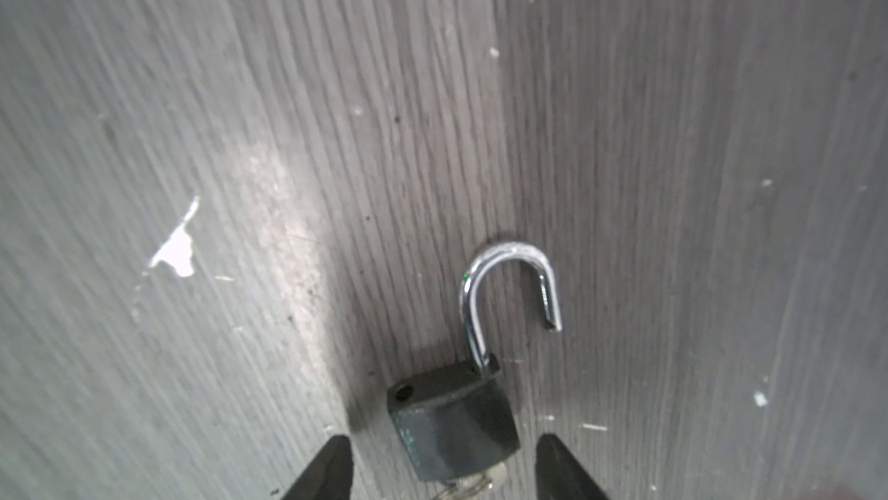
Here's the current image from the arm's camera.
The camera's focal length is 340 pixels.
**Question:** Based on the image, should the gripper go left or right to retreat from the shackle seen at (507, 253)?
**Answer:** left

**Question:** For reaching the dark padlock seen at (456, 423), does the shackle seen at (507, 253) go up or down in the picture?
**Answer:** down

